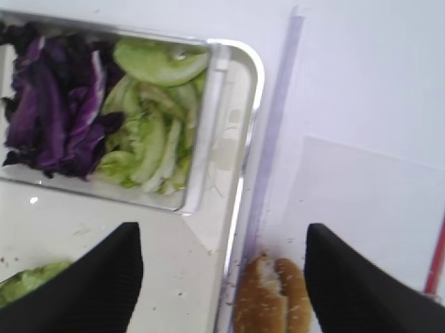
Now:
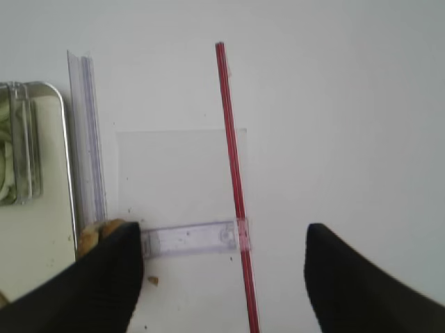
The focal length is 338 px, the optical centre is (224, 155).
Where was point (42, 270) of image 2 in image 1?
[169, 274]
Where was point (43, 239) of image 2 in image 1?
[178, 240]
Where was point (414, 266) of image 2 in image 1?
out of view
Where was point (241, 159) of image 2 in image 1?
out of view
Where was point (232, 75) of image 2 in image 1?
out of view
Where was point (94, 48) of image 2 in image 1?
[313, 8]
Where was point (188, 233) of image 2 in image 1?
hidden
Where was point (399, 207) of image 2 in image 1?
out of view
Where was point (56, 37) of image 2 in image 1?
out of view
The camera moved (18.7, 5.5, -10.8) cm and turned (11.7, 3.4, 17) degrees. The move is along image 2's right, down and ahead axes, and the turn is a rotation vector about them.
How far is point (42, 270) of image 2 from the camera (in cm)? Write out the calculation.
Same point in image 1: (169, 274)
Lens distortion: small
With the camera's turn undone = (169, 274) rotated by (-11.7, -3.4, -17) degrees = (194, 375)
Parallax in x = 194 - 42 = 152 px
Pixels from centre = 194 - 224 = -30 px
Depth = (focal length · move right - pixels from centre · move ahead) / parallax = (338 · 18.7 - (-30) · (-10.8)) / 152 = (6320.6 - 324) / 152 = 5996.6 / 152 = 39.5 cm
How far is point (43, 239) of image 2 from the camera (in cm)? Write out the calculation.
Same point in image 1: (178, 240)
Lens distortion: small
With the camera's turn undone = (178, 240) rotated by (-11.7, -3.4, -17) degrees = (193, 333)
Parallax in x = 193 - 43 = 150 px
Pixels from centre = 193 - 224 = -31 px
Depth = (focal length · move right - pixels from centre · move ahead) / parallax = (338 · 18.7 - (-31) · (-10.8)) / 150 = (6320.6 - 334.8) / 150 = 5985.8 / 150 = 39.9 cm
